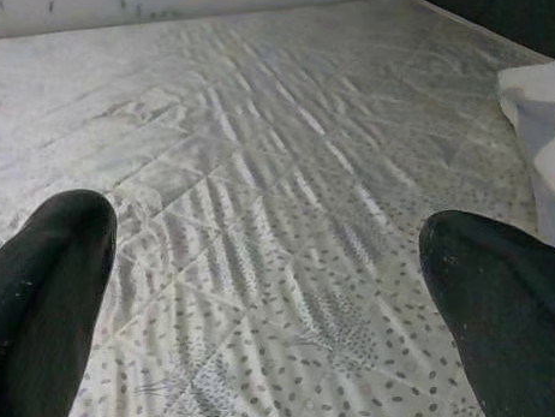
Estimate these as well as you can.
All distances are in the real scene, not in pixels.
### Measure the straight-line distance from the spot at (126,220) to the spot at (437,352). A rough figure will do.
40 centimeters

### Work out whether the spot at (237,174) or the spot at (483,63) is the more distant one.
the spot at (483,63)

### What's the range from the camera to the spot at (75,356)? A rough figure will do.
8 centimeters

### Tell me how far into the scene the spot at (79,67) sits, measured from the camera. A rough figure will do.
103 centimeters

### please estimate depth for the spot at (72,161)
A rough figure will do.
74 centimeters

